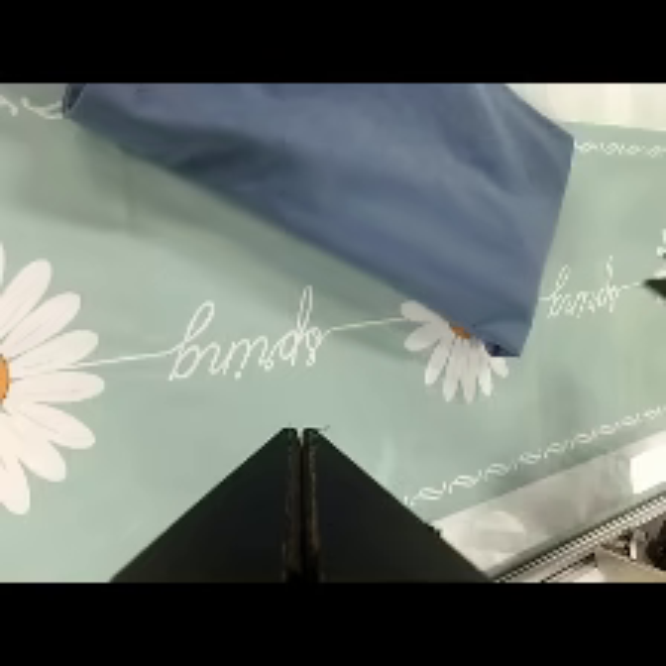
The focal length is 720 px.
The spot at pixel [242, 129] and the spot at pixel [43, 509] differ in depth, and the closer of them is the spot at pixel [43, 509].
The distance between the camera and the spot at pixel [153, 399] comes out to 343 mm.
In camera coordinates, the spot at pixel [542, 521] has a depth of 530 mm.
The range from the camera to the spot at pixel [185, 206] is 355 mm.
The range from the camera to the spot at pixel [292, 334] is 393 mm.
